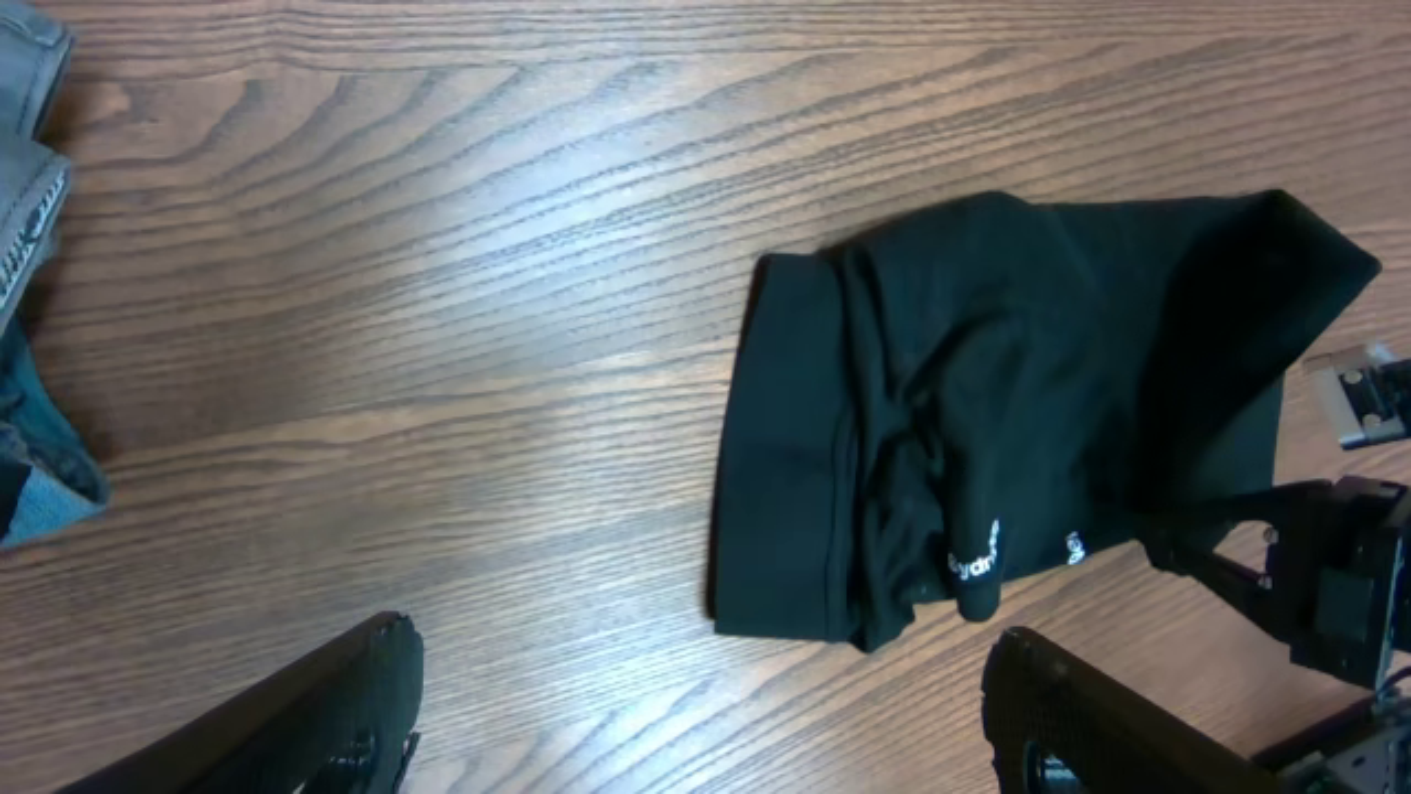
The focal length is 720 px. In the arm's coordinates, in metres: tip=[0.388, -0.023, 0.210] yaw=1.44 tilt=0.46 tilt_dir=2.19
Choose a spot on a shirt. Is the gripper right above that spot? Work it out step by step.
Shirt: at (995, 420)
Spot straight below the gripper: (523, 405)
Error right in the picture ≈ 0.224 m
Error up in the picture ≈ -0.013 m
Picture right, in the arm's axes = (cos(yaw), sin(yaw)) = (cos(1.44), sin(1.44)) = (0.130, 0.991)
Picture up, in the arm's axes = (-sin(yaw), cos(yaw)) = (-0.991, 0.130)
Move = error right * picture right + error up * picture up = 0.224 * (0.130, 0.991) + (-0.013) * (-0.991, 0.130) = (0.042, 0.220) m
Target = tip + move = (0.388, -0.023) + (0.042, 0.220) = (0.430, 0.197) m
Distance to move = sqrt(0.042^2 + 0.220^2) = 0.224 m
Lined up (within 0.02 m)? 0.224 >= 0.02, so no
